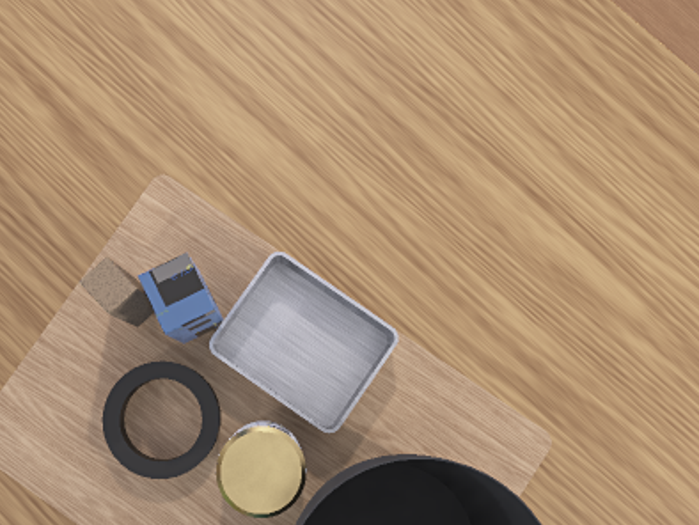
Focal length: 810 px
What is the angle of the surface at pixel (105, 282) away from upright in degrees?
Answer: 90
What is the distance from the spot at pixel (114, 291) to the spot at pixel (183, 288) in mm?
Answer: 55
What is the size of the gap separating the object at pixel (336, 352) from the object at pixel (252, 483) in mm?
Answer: 18
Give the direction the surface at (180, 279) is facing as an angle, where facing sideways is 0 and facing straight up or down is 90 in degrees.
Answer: 90
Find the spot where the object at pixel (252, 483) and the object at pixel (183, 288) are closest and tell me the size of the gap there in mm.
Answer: 95
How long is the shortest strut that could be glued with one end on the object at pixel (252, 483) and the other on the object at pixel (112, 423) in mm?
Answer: 11
